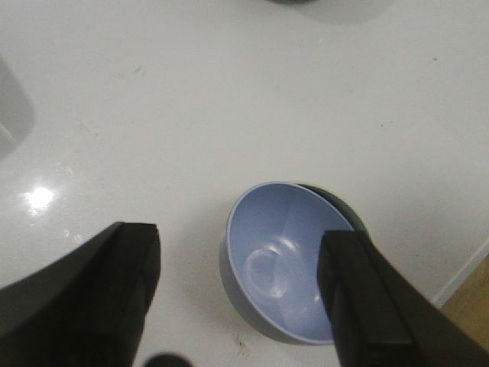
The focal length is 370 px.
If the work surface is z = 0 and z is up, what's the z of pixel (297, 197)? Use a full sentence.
Relative to the work surface, the height of pixel (297, 197) is 4.6 centimetres.
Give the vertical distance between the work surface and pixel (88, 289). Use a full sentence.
Relative to the work surface, the height of pixel (88, 289) is 28.7 centimetres.
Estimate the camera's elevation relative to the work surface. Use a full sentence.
The camera is 37.8 centimetres above the work surface.
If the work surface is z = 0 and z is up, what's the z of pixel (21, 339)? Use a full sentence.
Measured up from the work surface, pixel (21, 339) is at 30.5 centimetres.
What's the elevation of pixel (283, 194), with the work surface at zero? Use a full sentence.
Measured up from the work surface, pixel (283, 194) is at 5.3 centimetres.
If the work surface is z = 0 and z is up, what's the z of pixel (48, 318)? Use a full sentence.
Measured up from the work surface, pixel (48, 318) is at 29.9 centimetres.
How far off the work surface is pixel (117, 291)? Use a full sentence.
Measured up from the work surface, pixel (117, 291) is at 28.8 centimetres.
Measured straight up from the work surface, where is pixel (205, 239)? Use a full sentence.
Pixel (205, 239) is 0.0 centimetres above the work surface.
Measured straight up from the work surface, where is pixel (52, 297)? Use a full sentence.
Pixel (52, 297) is 29.7 centimetres above the work surface.
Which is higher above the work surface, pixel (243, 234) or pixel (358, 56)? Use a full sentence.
Of pixel (243, 234) and pixel (358, 56), pixel (243, 234) is higher.
